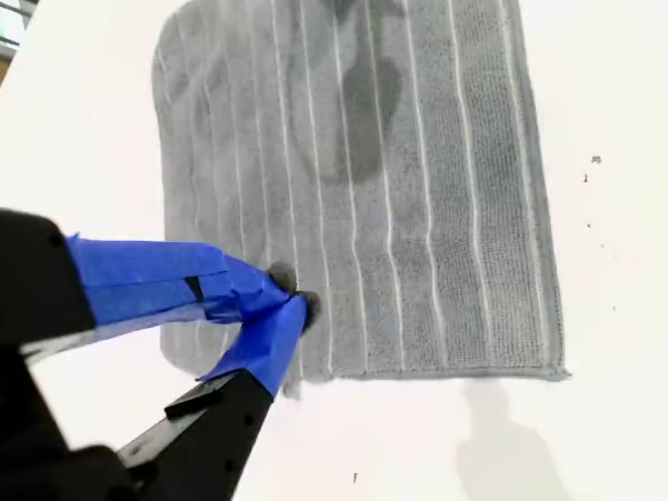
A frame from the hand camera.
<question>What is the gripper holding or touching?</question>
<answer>The edge of the grey striped cloth</answer>
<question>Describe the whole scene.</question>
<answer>A grey cloth with thin pale stripes is spread out on a white surface that has a few small dark marks. A black gripper with blue-covered fingers reaches in from the left at the edge of the cloth, and soft shadows fall across the scene.</answer>
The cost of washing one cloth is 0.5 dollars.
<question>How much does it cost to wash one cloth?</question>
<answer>Washing one cloth costs 0.5 dollars.</answer>
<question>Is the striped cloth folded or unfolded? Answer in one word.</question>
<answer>Unfolded</answer>
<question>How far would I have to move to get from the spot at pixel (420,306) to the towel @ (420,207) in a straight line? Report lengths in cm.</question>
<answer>5.1 centimetres</answer>
